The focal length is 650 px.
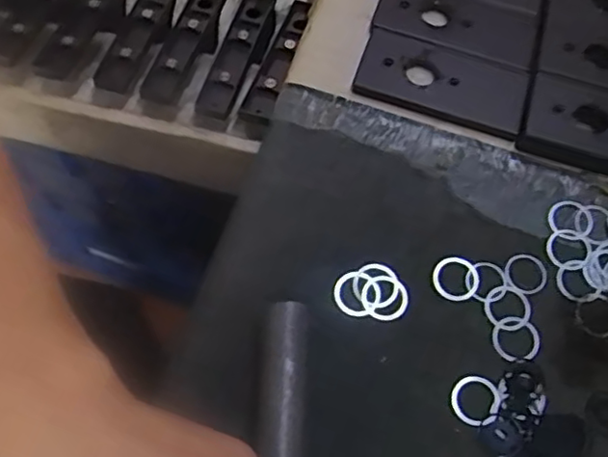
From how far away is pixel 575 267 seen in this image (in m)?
0.370

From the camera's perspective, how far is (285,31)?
0.608 meters

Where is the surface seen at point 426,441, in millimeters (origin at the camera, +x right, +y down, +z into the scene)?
(62, 108, 328)

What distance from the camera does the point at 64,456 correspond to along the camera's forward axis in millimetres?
213

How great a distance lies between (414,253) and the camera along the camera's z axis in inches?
14.51

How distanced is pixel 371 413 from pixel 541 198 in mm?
167

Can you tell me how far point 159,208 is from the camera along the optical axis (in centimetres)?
80.2

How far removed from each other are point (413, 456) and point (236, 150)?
31.1 cm

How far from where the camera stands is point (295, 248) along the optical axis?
1.215 feet

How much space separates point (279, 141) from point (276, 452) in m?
0.185

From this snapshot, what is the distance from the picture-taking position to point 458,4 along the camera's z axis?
0.438 m

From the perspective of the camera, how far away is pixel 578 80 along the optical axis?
411 mm

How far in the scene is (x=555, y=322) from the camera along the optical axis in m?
0.357

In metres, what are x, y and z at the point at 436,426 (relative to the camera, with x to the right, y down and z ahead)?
(0.069, 0.102, 0.332)

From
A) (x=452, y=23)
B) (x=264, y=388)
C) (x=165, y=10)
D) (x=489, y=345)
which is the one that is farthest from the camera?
(x=165, y=10)

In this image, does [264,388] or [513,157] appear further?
[513,157]

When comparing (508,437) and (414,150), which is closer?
(508,437)

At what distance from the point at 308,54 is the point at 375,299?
0.169 m

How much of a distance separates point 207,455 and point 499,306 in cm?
19.1

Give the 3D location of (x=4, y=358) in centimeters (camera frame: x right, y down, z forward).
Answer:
(-10.6, 4.6, 22.9)

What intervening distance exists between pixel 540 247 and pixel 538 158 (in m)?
0.058

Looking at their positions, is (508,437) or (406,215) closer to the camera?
(508,437)

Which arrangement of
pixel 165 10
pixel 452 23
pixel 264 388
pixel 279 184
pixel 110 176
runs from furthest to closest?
1. pixel 110 176
2. pixel 165 10
3. pixel 452 23
4. pixel 279 184
5. pixel 264 388
